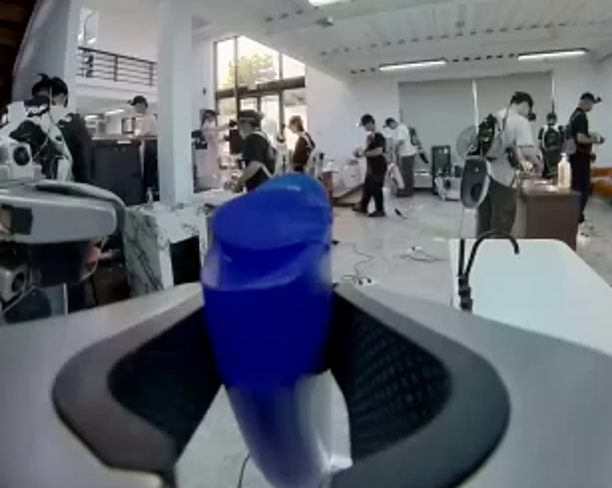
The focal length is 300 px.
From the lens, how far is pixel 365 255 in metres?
3.359

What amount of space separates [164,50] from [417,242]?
11.363ft

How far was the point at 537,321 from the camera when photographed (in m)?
1.093

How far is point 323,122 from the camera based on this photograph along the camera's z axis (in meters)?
5.379

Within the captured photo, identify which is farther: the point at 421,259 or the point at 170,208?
the point at 421,259

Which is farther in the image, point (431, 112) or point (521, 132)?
point (431, 112)

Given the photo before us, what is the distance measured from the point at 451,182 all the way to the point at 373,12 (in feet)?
12.429

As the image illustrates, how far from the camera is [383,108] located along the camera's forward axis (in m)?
4.852

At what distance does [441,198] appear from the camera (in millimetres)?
5787

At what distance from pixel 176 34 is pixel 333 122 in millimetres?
3733

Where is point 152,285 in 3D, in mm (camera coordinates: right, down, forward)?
(-1080, 346, 2080)

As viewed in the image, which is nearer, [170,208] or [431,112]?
[170,208]

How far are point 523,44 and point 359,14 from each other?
339.2 centimetres

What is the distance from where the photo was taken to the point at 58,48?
1510mm

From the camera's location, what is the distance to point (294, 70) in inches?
175.41

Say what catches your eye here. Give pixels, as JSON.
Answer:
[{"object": "blue bottle", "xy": [270, 305]}]

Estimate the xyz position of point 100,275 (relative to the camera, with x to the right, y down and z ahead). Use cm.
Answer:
(-155.5, 33.3, 211.2)

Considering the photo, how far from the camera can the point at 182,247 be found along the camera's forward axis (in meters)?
2.115
